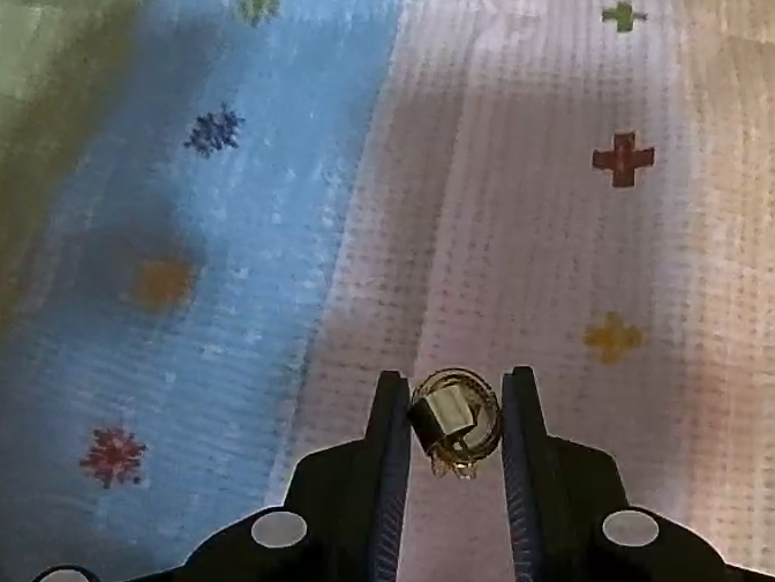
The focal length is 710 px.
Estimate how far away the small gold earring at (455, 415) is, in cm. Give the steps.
Physical size ≈ 1.9 cm
Edge pixels: (455, 368), (455, 474)
Size in pixels = 474 − 368 = 106 px
Depth = focal length × physical size ÷ size in pixels = 710 × 1.9 ÷ 106 = 12.7 cm
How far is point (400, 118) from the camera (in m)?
0.237
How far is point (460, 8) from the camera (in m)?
0.256
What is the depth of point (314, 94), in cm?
24.5
